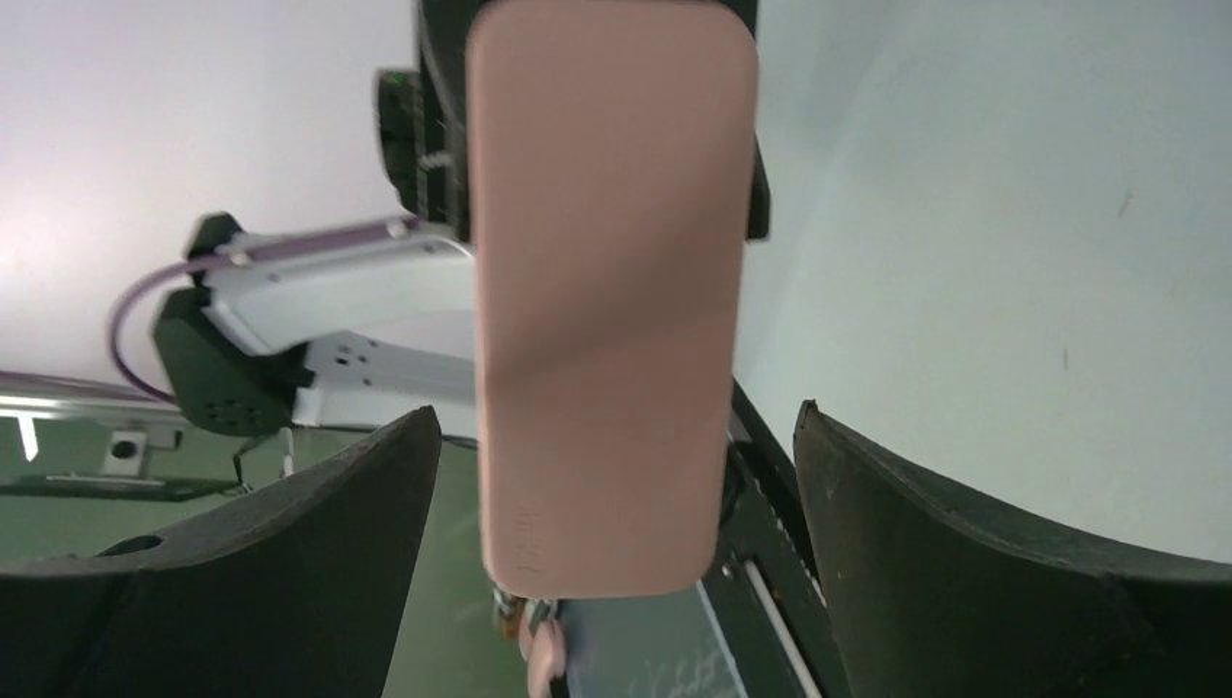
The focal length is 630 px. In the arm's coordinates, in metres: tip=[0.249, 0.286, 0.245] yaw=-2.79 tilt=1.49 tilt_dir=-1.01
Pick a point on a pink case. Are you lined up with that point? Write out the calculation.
Pink case: at (609, 80)
Where the gripper would land if lowered vertically: (1208, 497)
Gap right in the image: about 0.039 m (as if seen from straight overhead; perspective puts the point's pixel left of the landing spot)
Gap up in the image: about 0.066 m
Image right, in the arm's axes = (cos(yaw), sin(yaw)) = (cos(-2.79), sin(-2.79)) = (-0.939, -0.344)
Image up, in the arm's axes = (-sin(yaw), cos(yaw)) = (0.344, -0.939)
Move = gap right * image right + gap up * image up = 0.039 * (-0.939, -0.344) + 0.066 * (0.344, -0.939) = (-0.014, -0.075) m
New position = tip + move = (0.249, 0.286) + (-0.014, -0.075) = (0.235, 0.211) m
Length of the move = sqrt((-0.014)^2 + (-0.075)^2) = 0.076 m
Lined up (within 0.02 m)? 0.076 >= 0.02, so no
